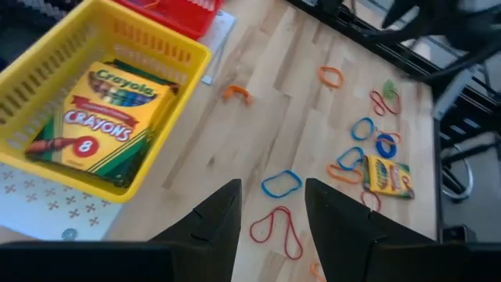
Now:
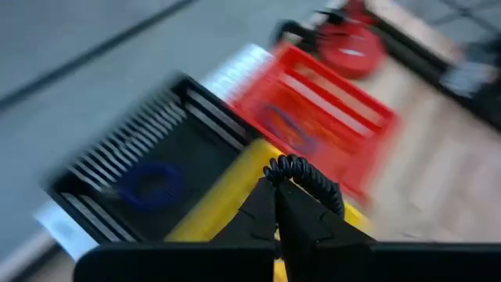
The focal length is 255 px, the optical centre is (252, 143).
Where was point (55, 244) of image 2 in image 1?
out of view
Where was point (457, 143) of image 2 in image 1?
[314, 44]
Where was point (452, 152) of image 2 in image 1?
[311, 51]
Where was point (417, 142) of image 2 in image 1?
[282, 46]
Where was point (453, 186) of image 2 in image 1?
[316, 77]
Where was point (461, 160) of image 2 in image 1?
[319, 57]
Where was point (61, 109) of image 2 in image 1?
out of view
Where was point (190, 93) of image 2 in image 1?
out of view
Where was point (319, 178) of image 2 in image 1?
on the gripper
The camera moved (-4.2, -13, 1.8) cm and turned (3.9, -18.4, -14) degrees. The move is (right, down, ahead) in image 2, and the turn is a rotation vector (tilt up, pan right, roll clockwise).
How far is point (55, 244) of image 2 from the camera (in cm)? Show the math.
Match in image 1: out of view, so can't triangulate
Estimated depth: about 33.0 cm
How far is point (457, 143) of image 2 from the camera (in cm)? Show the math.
Match in image 1: (314, 44)
Lens distortion: small
Without the rotation = (314, 44) rotated by (-3.9, 18.4, 14) degrees = (433, 80)
Disparity in y = 80 - 143 = -63 px
Pixels from centre = 80 - 143 = -63 px
Depth = (focal length * move down - pixels from centre * move ahead) / disparity = (255 * (-13) - (-63) * 1.8) / (-63) = (-3315 - (-113.4)) / (-63) = -3201.6 / (-63) = 50.8 cm
